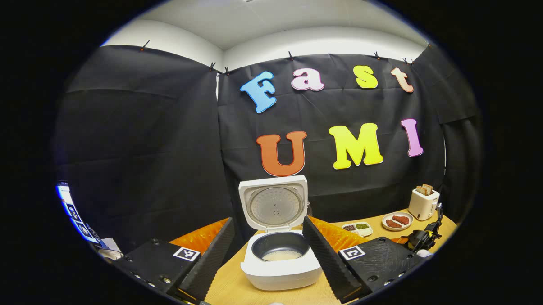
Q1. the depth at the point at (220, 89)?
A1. About 96.0 centimeters.

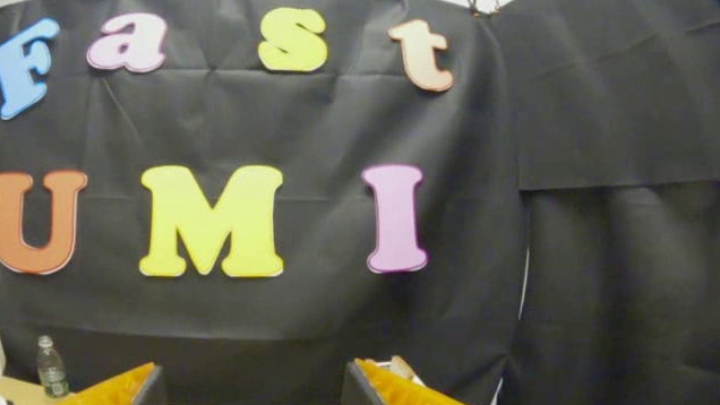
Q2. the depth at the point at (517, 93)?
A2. About 118.1 centimeters.

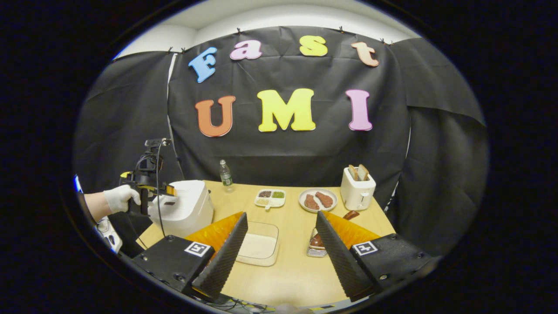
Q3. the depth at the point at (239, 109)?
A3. About 80.2 centimeters.

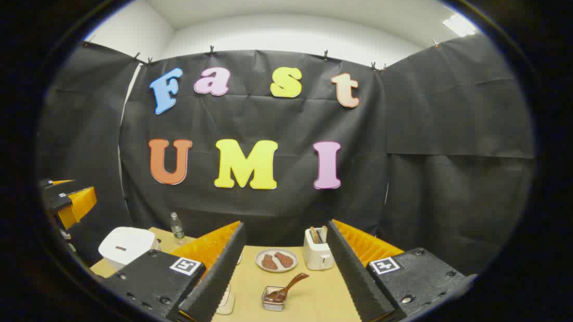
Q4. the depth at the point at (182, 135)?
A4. About 82.2 centimeters.

